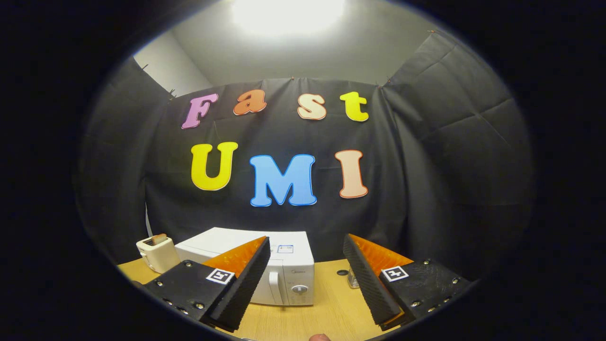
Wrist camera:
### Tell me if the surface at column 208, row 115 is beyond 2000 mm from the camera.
no

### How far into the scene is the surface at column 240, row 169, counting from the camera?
roughly 788 mm

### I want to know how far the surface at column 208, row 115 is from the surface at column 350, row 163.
roughly 1005 mm

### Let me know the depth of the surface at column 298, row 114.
roughly 860 mm

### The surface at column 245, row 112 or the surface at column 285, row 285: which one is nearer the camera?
the surface at column 285, row 285

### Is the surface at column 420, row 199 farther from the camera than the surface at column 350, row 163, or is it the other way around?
the surface at column 350, row 163

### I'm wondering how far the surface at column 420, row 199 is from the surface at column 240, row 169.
roughly 927 mm

